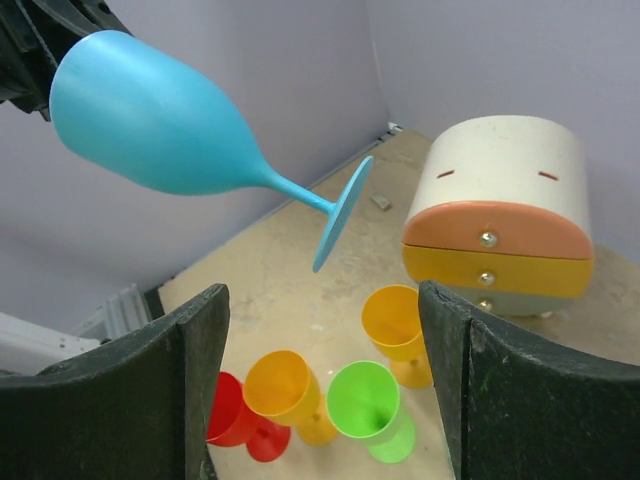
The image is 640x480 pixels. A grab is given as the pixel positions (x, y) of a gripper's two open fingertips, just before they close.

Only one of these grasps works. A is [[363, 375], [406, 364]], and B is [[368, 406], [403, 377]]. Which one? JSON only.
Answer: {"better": "B", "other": "finger_hits_object"}

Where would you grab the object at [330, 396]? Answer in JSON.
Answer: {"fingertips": [[332, 428], [409, 409]]}

